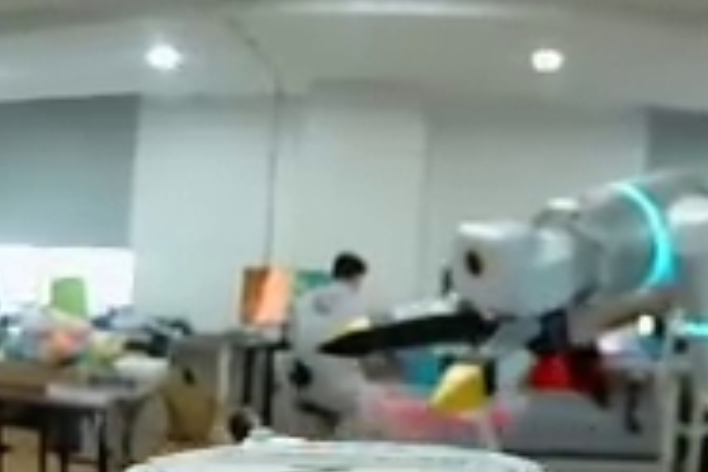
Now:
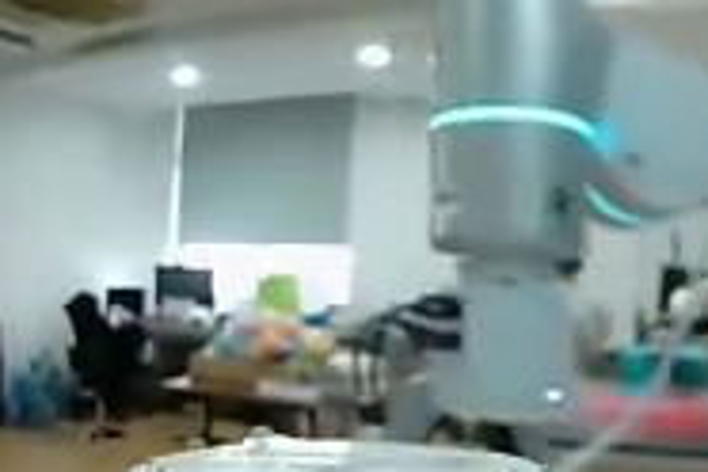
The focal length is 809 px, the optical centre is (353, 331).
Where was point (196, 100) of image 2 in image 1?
out of view
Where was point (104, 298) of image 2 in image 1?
out of view
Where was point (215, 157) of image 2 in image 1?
out of view
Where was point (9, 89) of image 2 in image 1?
out of view
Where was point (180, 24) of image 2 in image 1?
out of view
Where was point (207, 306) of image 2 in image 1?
out of view
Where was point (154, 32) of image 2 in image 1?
out of view
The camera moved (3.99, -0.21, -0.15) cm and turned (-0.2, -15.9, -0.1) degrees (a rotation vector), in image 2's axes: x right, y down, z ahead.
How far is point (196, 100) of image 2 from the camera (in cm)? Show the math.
Match in image 1: out of view, so can't triangulate
Depth: about 585.5 cm
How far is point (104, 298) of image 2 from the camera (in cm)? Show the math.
Match in image 1: out of view, so can't triangulate
Depth: about 596.3 cm
